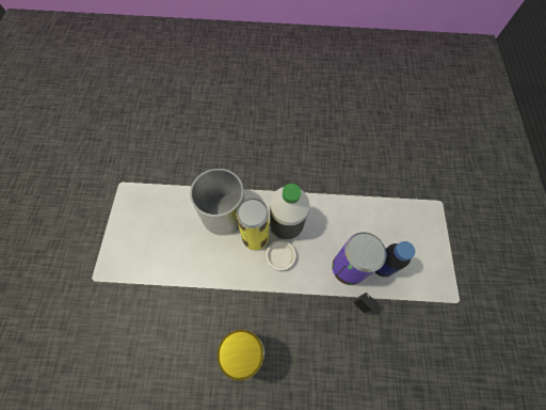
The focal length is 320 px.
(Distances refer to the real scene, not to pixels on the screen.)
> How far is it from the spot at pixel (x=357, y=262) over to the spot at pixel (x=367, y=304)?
94 millimetres
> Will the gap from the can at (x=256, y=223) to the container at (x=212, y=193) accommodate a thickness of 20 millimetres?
no
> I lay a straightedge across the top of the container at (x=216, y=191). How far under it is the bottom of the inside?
100 millimetres
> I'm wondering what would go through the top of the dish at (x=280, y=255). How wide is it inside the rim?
50 millimetres
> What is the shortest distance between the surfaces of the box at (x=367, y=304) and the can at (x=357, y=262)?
22 millimetres
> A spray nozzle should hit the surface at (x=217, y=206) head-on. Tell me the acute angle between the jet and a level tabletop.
90 degrees
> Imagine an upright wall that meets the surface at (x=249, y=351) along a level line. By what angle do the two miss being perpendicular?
0 degrees
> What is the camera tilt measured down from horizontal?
66 degrees
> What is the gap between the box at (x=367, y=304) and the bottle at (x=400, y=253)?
58 millimetres
